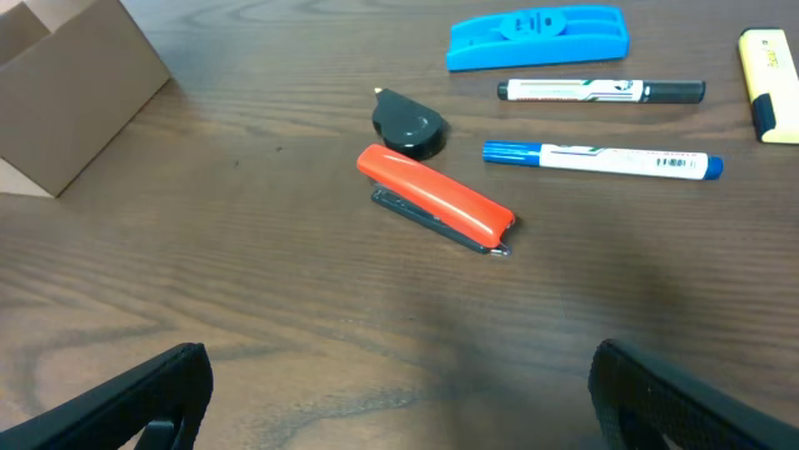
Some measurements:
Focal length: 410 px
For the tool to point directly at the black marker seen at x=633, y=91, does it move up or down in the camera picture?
up
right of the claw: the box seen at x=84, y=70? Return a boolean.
false
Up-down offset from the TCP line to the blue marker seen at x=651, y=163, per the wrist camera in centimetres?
0.4 centimeters up
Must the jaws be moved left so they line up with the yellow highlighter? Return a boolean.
false
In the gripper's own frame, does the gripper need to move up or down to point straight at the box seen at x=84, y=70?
up
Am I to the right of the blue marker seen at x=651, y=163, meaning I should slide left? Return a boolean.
false
